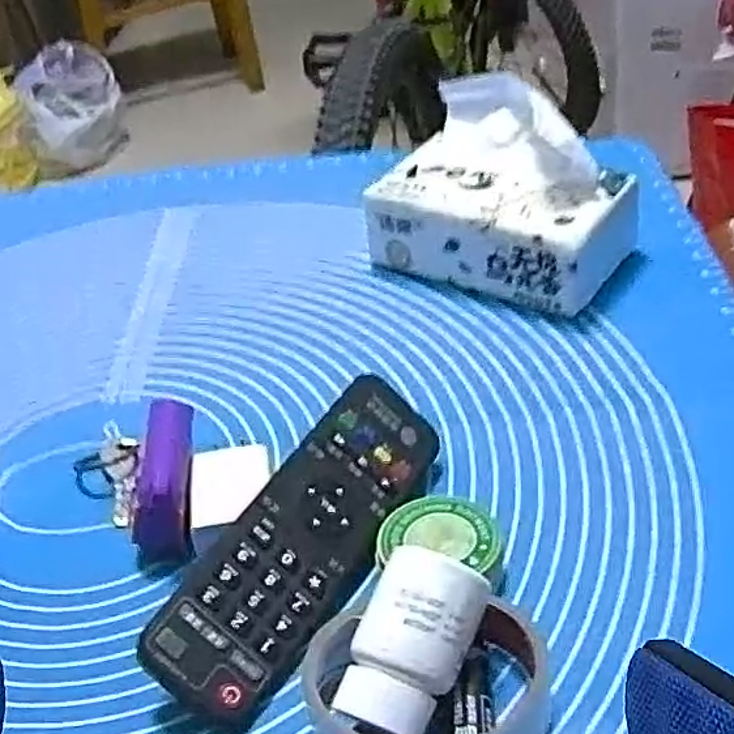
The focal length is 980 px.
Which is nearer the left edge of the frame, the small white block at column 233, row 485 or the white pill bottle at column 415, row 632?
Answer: The small white block
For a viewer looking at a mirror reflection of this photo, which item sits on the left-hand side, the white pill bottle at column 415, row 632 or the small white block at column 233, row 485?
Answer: The white pill bottle
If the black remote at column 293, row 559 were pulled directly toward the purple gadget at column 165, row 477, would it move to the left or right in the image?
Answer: Left
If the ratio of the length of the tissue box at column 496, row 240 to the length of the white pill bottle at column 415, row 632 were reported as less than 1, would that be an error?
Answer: Yes
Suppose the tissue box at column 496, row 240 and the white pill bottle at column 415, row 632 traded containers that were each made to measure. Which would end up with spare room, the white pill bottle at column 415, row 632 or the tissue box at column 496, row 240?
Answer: The white pill bottle
